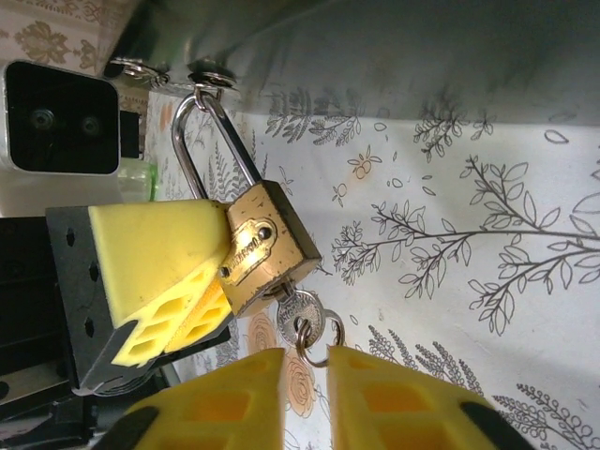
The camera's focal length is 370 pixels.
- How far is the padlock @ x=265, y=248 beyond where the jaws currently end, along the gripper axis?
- 0.012 m
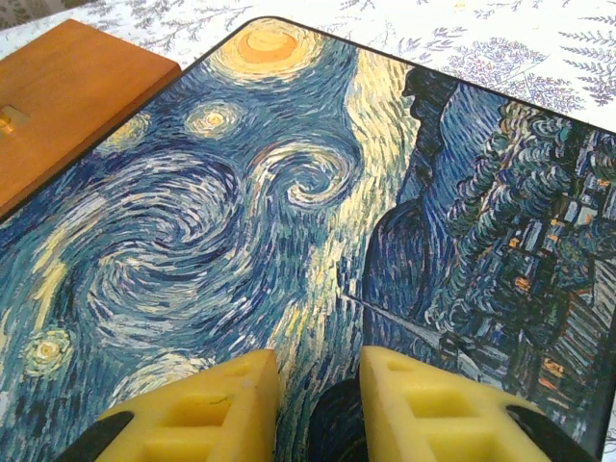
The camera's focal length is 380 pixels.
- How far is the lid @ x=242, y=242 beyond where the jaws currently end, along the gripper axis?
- 0.031 m
